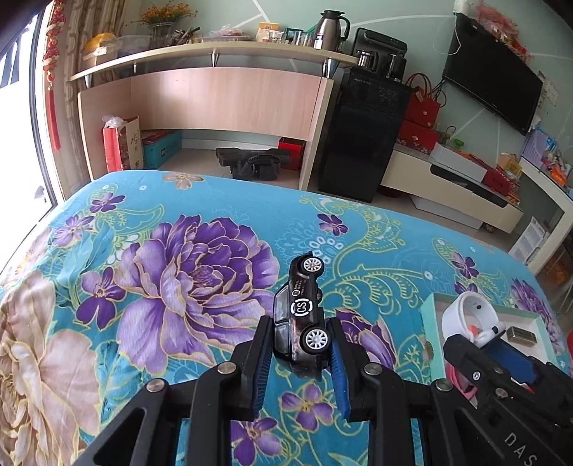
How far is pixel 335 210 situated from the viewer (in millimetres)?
363

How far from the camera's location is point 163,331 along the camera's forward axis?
186 mm

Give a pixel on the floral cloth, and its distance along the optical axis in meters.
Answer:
(168, 281), 0.229 meters

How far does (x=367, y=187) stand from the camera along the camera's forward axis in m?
1.27

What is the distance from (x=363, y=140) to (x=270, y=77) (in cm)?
60.4

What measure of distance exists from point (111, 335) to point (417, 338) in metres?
0.32

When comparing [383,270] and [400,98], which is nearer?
[383,270]

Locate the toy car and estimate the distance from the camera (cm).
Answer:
(301, 324), 10.2 cm

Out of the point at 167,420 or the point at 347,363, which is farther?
the point at 347,363

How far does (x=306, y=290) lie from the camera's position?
11.3 centimetres

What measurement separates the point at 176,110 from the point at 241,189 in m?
1.25

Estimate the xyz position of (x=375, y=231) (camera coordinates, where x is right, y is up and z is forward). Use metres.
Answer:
(0.134, 0.005, 0.344)

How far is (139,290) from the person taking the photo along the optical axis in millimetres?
211

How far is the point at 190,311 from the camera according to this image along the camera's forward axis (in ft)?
0.68

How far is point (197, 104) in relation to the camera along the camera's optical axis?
3.965 ft

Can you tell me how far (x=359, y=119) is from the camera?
1.05 m

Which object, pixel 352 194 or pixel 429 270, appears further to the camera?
pixel 352 194

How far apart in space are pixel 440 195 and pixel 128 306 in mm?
1570

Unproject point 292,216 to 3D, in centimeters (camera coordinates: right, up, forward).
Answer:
(0.8, 2.3, 33.8)
